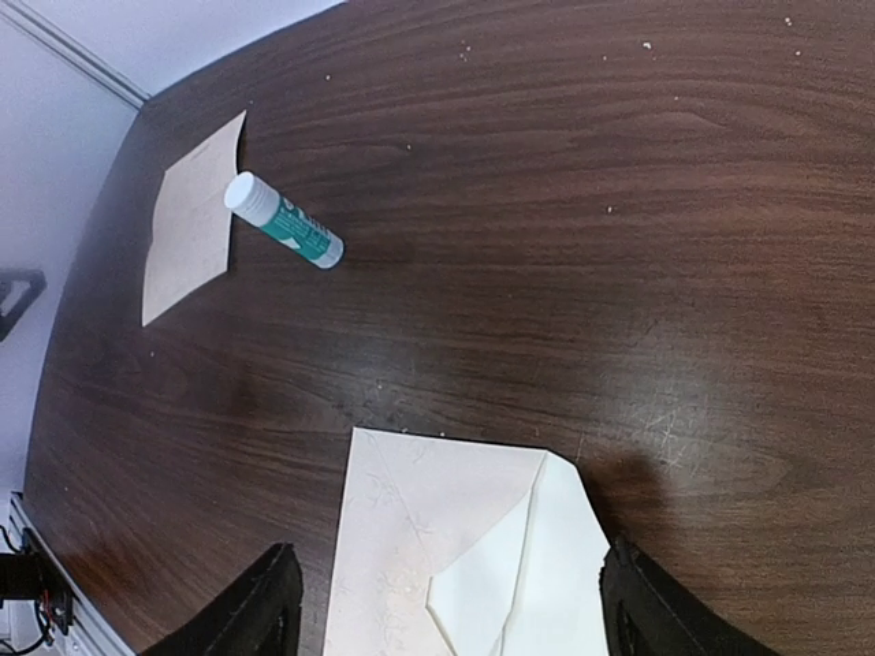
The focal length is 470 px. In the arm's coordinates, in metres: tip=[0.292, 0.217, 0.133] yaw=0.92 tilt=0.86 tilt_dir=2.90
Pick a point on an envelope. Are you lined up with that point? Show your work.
Envelope: at (472, 545)
Spot straight below the gripper: (563, 524)
Error right in the image ≈ -0.046 m
Error up in the image ≈ -0.010 m
Image right, in the arm's axes = (cos(yaw), sin(yaw)) = (cos(0.92), sin(0.92)) = (0.606, 0.796)
Image up, in the arm's axes = (-sin(yaw), cos(yaw)) = (-0.796, 0.606)
Move = error right * image right + error up * image up = -0.046 * (0.606, 0.796) + (-0.010) * (-0.796, 0.606) = (-0.020, -0.043) m
Target = tip + move = (0.292, 0.217) + (-0.020, -0.043) = (0.272, 0.174) m
Length of the move = sqrt((-0.020)^2 + (-0.043)^2) = 0.047 m
Lined up (within 0.02 m)? 0.047 >= 0.02, so no
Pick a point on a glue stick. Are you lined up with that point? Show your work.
Glue stick: at (250, 197)
Spot straight below the gripper: (563, 524)
Error right in the image ≈ -0.130 m
Error up in the image ≈ 0.165 m
Image right, in the arm's axes = (cos(yaw), sin(yaw)) = (cos(0.92), sin(0.92)) = (0.606, 0.796)
Image up, in the arm's axes = (-sin(yaw), cos(yaw)) = (-0.796, 0.606)
Move = error right * image right + error up * image up = -0.130 * (0.606, 0.796) + 0.165 * (-0.796, 0.606) = (-0.210, -0.003) m
Target = tip + move = (0.292, 0.217) + (-0.210, -0.003) = (0.082, 0.214) m
Length of the move = sqrt((-0.210)^2 + (-0.003)^2) = 0.210 m
Lined up (within 0.02 m)? 0.210 >= 0.02, so no
